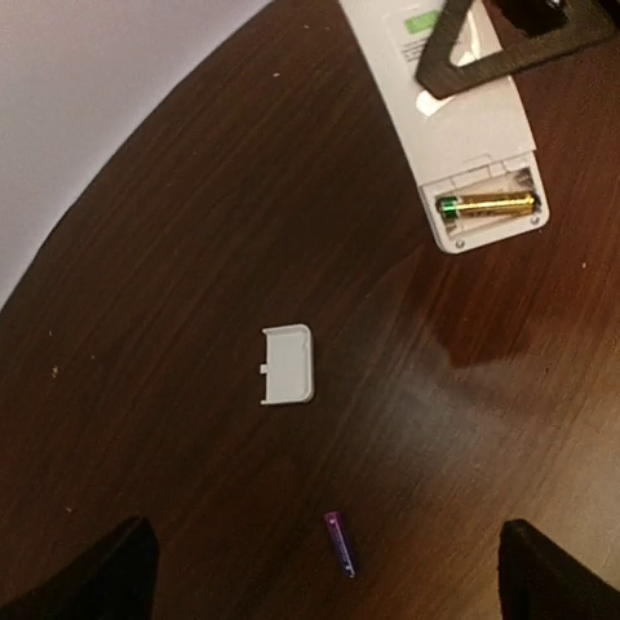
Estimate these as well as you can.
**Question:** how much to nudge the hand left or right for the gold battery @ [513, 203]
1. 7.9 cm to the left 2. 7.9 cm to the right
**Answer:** 2.

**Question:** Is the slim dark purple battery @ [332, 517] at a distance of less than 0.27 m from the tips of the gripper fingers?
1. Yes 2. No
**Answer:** 1.

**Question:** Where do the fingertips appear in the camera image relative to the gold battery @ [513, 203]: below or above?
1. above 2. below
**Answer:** 2.

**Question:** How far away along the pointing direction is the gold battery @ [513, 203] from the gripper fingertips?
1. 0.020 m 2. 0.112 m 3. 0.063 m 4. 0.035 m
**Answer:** 2.

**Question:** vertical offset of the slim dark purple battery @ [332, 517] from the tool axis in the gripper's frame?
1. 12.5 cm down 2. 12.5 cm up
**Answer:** 1.

